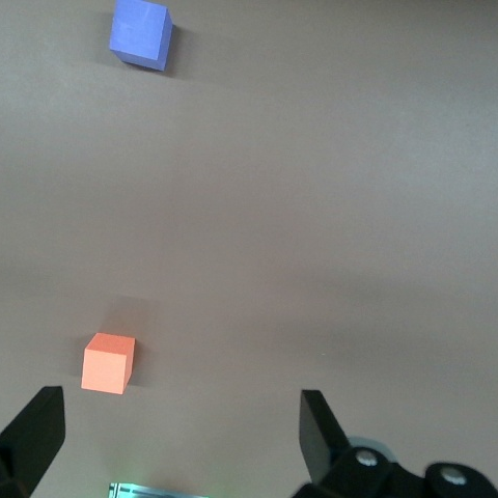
How much does the wrist need to advance for the fingertips to be even with the blue block at pixel (x=141, y=31)? Report lengths in centimeters. Projected onto the approach axis, the distance from the fingertips to the blue block at pixel (x=141, y=31) comes to 34.4 centimetres.
How much further along its pointing direction must the tool tip go to reach the level of the orange block at pixel (x=109, y=353)? Report lengths in centimeters. Ignoring sideways offset, the orange block at pixel (x=109, y=353) is ahead of the fingertips along the tool axis by 39.1 centimetres.
Robot, how far up or down in your own frame do you need to shift to line up with the blue block at pixel (x=141, y=31)? Report lengths in centimeters. The TCP, moving up or down in the tool frame to center on the blue block at pixel (x=141, y=31), needs to go 28.1 centimetres up.
